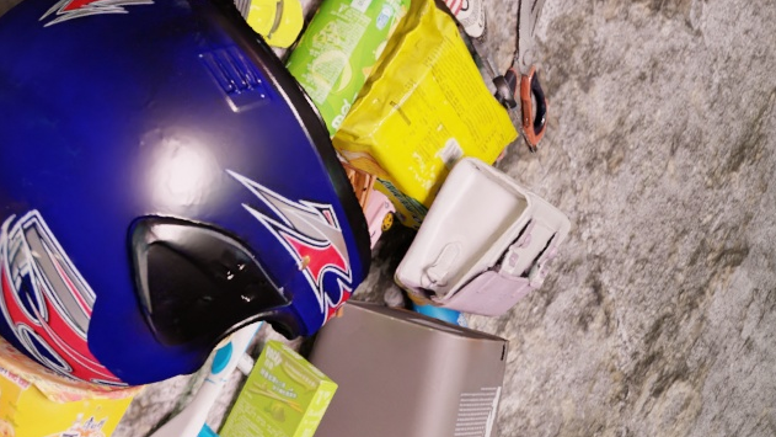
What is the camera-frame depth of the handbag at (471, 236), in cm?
113.2
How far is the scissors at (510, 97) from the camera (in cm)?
118.1
